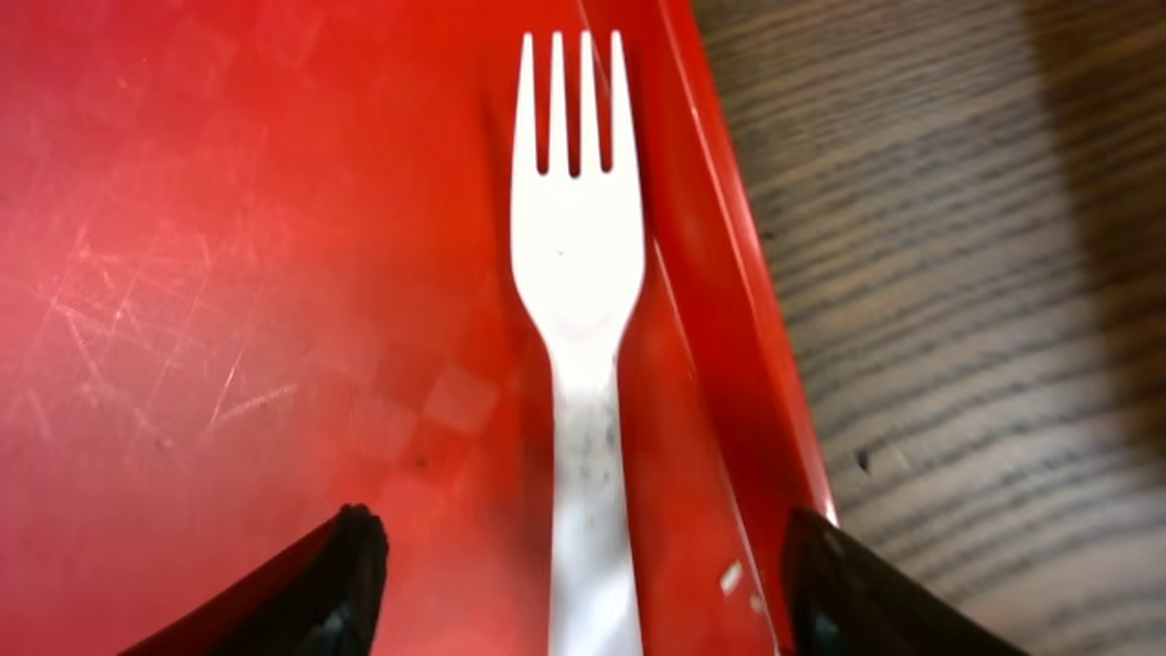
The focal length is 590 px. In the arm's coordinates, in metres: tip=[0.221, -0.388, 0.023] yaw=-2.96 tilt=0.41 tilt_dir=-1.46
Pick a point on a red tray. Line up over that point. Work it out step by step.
Red tray: pixel (274, 358)
Where the gripper would land: (575, 505)
Error right in the picture ≈ -0.062 m
Error up in the picture ≈ 0.026 m
Picture right, in the arm's axes = (cos(yaw), sin(yaw)) = (cos(-2.96), sin(-2.96)) = (-0.984, -0.181)
Picture up, in the arm's axes = (-sin(yaw), cos(yaw)) = (0.181, -0.984)
Move = error right × picture right + error up × picture up = -0.062 × (-0.984, -0.181) + 0.026 × (0.181, -0.984) = (0.066, -0.014) m
Goal = tip + move = (0.221, -0.388) + (0.066, -0.014) = (0.287, -0.402) m
Distance to move = √(0.066² + (-0.014)²) = 0.067 m
Lined up before the move (within 0.02 m)? 0.067 ≥ 0.02, so no
